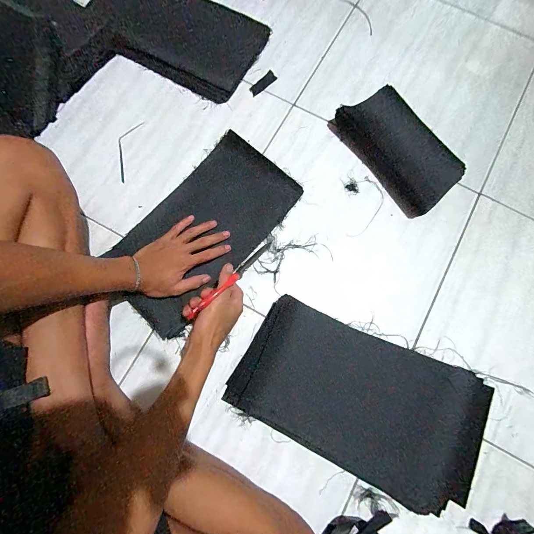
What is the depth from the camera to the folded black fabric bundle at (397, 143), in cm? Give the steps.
Opposite edges: (343, 105), (436, 204)
Physical span across the view ≈ 25.7 cm
Apparent span = √((436 − 343)² + (204 − 105)²) = 136 px
Focal length ≈ 300 px
Depth = focal length × physical span ÷ apparent span = 300 × 25.7 ÷ 136 = 56.7 cm
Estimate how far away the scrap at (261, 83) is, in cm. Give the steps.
Opposite edges: (251, 93), (274, 73)
Physical span across the view ≈ 6.2 cm
Apparent span = √((274 − 251)² + (93 − 73)²) = 30 px
Depth = focal length × physical span ÷ apparent span = 300 × 6.2 ÷ 30 = 62.0 cm
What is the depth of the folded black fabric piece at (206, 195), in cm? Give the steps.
Opposite edges: (274, 163), (132, 306)
Physical span across the view ≈ 35.6 cm
Apparent span = √((274 − 132)² + (306 − 163)²) = 202 px
Depth = focal length × physical span ÷ apparent span = 300 × 35.6 ÷ 202 = 52.9 cm
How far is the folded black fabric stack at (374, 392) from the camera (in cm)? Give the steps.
Opposite edges: (254, 335), (476, 465)
Physical span across the view ≈ 41.0 cm
Apparent span = √((476 − 254)² + (465 − 335)²) = 257 px
Depth = focal length × physical span ÷ apparent span = 300 × 41.0 ÷ 257 = 47.9 cm
